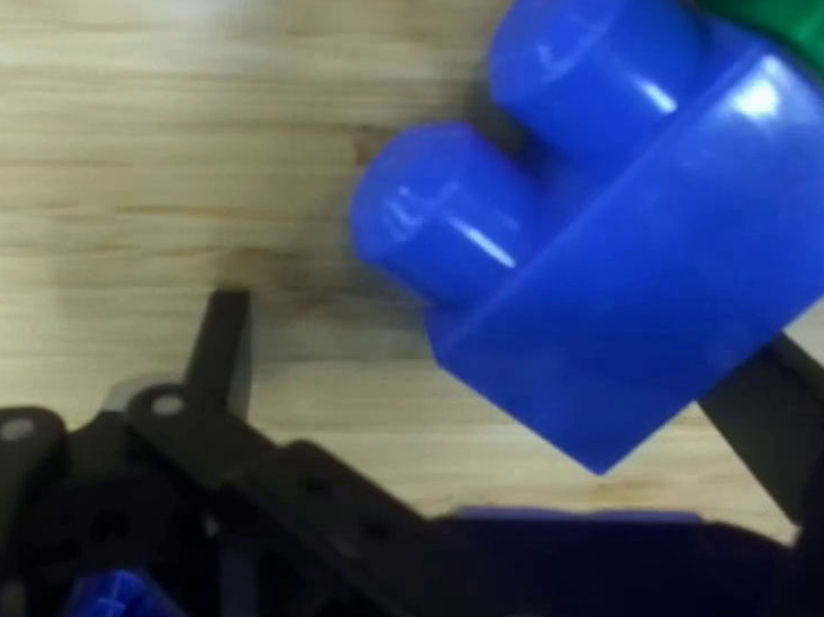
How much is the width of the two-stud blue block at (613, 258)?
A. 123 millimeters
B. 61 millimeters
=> B
